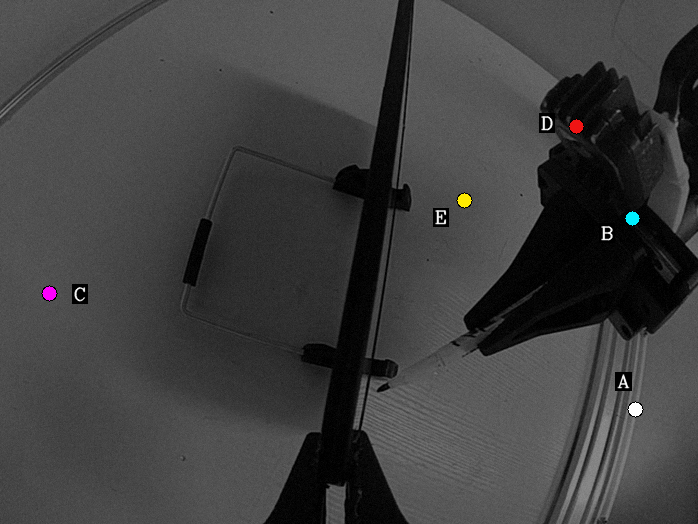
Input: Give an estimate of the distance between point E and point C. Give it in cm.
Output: 40.3 centimetres.
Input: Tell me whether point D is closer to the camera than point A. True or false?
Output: True.
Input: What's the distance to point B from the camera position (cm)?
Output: 13.2 centimetres.
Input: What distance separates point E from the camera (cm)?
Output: 37.6 centimetres.
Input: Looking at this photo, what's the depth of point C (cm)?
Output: 23.8 centimetres.
